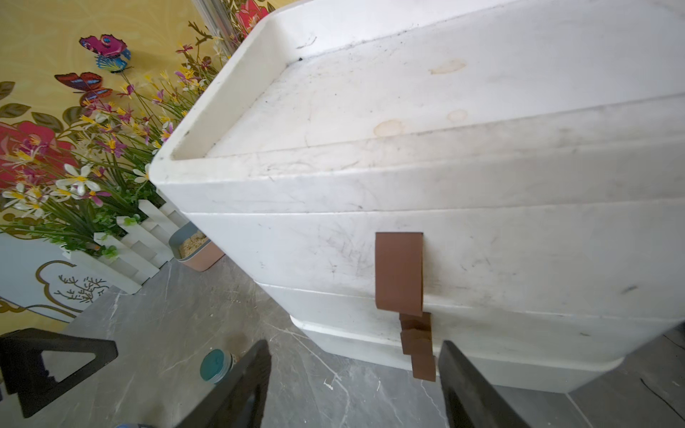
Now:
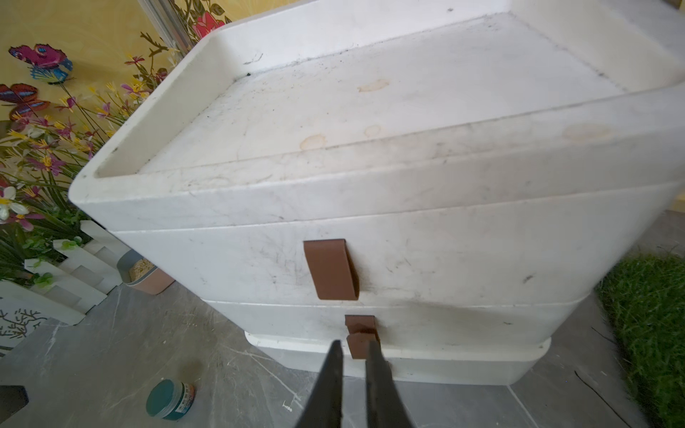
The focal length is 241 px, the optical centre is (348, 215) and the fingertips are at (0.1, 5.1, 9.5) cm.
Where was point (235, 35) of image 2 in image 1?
[290, 19]
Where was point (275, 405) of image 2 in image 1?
[316, 382]
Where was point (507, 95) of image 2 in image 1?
[623, 75]
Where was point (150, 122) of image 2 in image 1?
[216, 107]
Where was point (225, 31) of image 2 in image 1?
[281, 14]
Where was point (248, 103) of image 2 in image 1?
[307, 87]
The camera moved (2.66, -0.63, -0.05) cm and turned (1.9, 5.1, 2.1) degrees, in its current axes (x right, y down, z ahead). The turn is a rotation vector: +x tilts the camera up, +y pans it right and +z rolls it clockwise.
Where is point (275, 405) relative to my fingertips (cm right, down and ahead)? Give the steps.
Match in image 1: (316, 382)
Lens distortion: small
With the camera's turn undone = (316, 382) rotated by (-1.9, -5.1, -2.1) degrees = (299, 398)
Disparity in x = 299 − 275 = 24 px
Pixels from centre = 299 − 348 = -49 px
Depth = (focal length × move right − pixels from centre × move ahead) / disparity = (241 × 2.66 − (-49) × (-0.05)) / 24 = (641.06 − 2.45) / 24 = 638.61 / 24 = 26.6 cm
Right of the camera ≈ -8.2 cm
Down from the camera ≈ 19.7 cm
Offset = (right, down, depth) − fingertips = (-8.2, 19.7, 26.6) − (0.1, 5.1, 9.5) = (-8.3, 14.6, 17.1) cm
Between the fingers? no
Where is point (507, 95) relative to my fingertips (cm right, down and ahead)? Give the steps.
Match in image 1: (623, 75)
Lens distortion: small
With the camera's turn undone = (623, 75) rotated by (-1.9, -5.1, -2.1) degrees = (569, 89)
Disparity in x = 569 − 507 = 62 px
Pixels from centre = 569 − 348 = 221 px
Depth = (focal length × move right − pixels from centre × move ahead) / disparity = (241 × 2.66 − 221 × (-0.05)) / 62 = (641.06 − (-11.05)) / 62 = 652.11 / 62 = 10.5 cm
Right of the camera ≈ 6.9 cm
Down from the camera ≈ -4.9 cm
Offset = (right, down, depth) − fingertips = (6.9, -4.9, 10.5) − (0.1, 5.1, 9.5) = (6.8, -10.0, 1.0) cm
Between the fingers? no
